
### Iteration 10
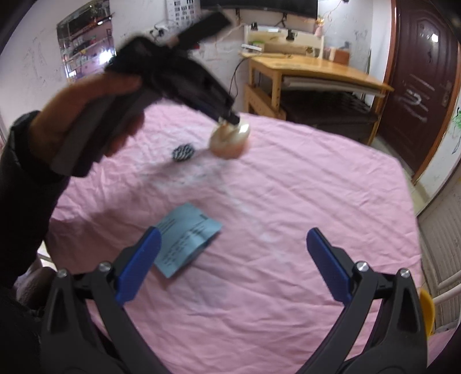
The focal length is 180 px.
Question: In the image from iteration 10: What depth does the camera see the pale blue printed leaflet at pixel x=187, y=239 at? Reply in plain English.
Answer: I'd estimate 0.156 m.

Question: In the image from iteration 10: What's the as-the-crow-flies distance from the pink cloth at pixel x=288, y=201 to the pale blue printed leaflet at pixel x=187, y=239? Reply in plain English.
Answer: The distance is about 0.115 m.


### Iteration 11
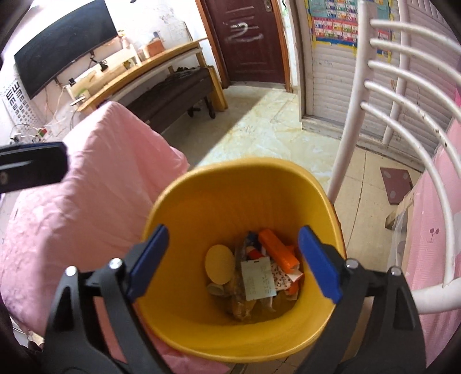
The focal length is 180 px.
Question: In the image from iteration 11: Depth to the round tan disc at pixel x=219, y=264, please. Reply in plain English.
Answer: The camera is 0.303 m from the round tan disc at pixel x=219, y=264.

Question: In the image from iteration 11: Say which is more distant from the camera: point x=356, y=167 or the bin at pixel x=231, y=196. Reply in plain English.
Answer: That's point x=356, y=167.

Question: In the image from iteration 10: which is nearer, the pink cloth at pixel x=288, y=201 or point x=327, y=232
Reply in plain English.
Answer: It looks like point x=327, y=232 is nearer.

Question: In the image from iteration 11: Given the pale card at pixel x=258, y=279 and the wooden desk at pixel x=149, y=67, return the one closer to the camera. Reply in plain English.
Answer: That would be the pale card.

